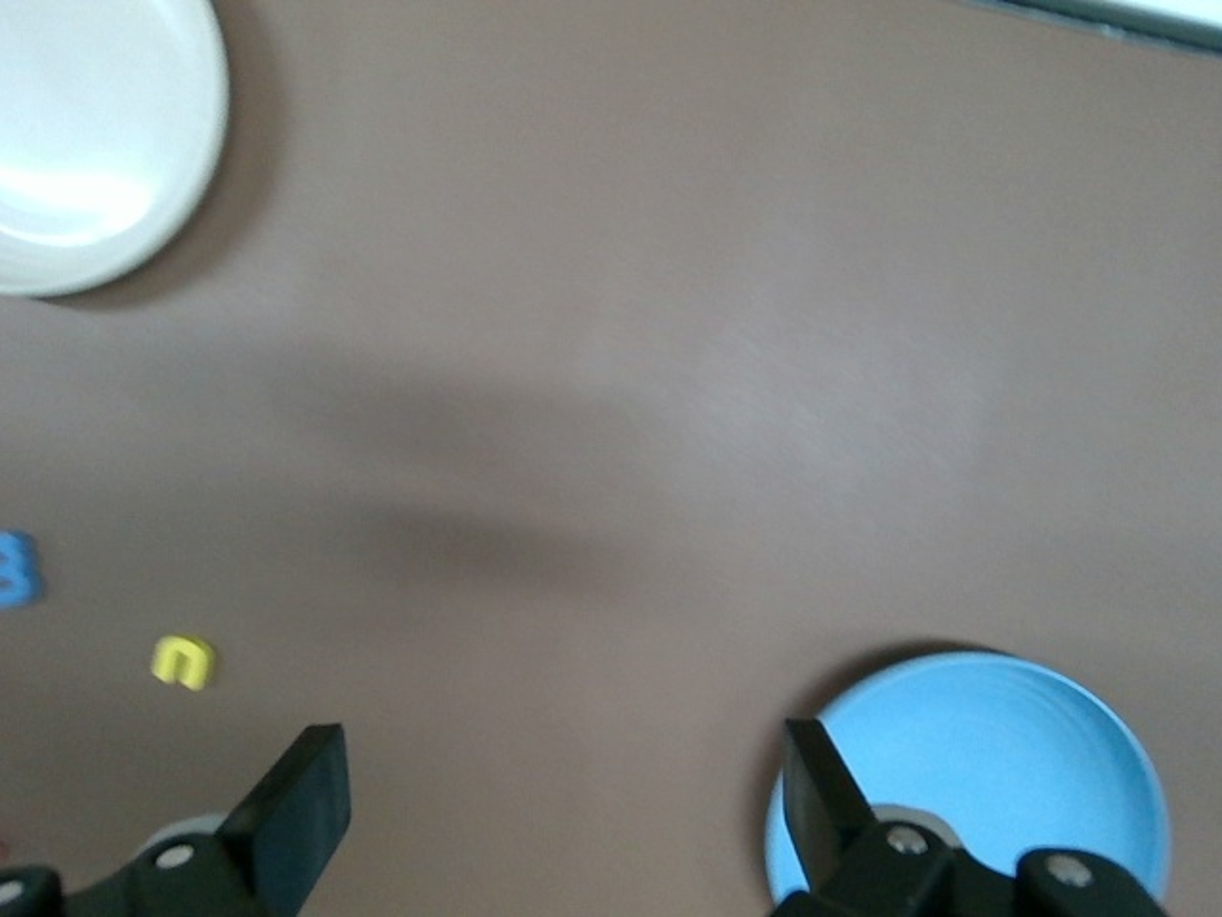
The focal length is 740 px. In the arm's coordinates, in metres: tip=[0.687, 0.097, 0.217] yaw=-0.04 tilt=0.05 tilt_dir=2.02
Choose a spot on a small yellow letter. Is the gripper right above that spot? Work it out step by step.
Small yellow letter: at (184, 660)
Going straight down, the gripper lands at: (600, 546)
Error right in the image ~ -0.219 m
Error up in the image ~ -0.058 m
Image right, in the arm's axes = (cos(yaw), sin(yaw)) = (cos(-0.04), sin(-0.04)) = (0.999, -0.040)
Image up, in the arm's axes = (-sin(yaw), cos(yaw)) = (0.040, 0.999)
Move = error right * image right + error up * image up = -0.219 * (0.999, -0.040) + (-0.058) * (0.040, 0.999) = (-0.221, -0.049) m
New position = tip + move = (0.687, 0.097) + (-0.221, -0.049) = (0.466, 0.048) m
Distance to move = sqrt((-0.221)**2 + (-0.049)**2) = 0.226 m
Lined up (within 0.02 m)? 0.226 >= 0.02, so no
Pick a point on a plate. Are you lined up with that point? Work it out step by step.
Plate: at (990, 744)
Going straight down, the gripper lands at: (600, 546)
Error right in the image ~ 0.203 m
Error up in the image ~ -0.107 m
Image right, in the arm's axes = (cos(yaw), sin(yaw)) = (cos(-0.04), sin(-0.04)) = (0.999, -0.040)
Image up, in the arm's axes = (-sin(yaw), cos(yaw)) = (0.040, 0.999)
Move = error right * image right + error up * image up = 0.203 * (0.999, -0.040) + (-0.107) * (0.040, 0.999) = (0.199, -0.115) m
New position = tip + move = (0.687, 0.097) + (0.199, -0.115) = (0.886, -0.018) m
Distance to move = sqrt(0.199**2 + (-0.115)**2) = 0.230 m
Lined up (within 0.02 m)? 0.230 >= 0.02, so no
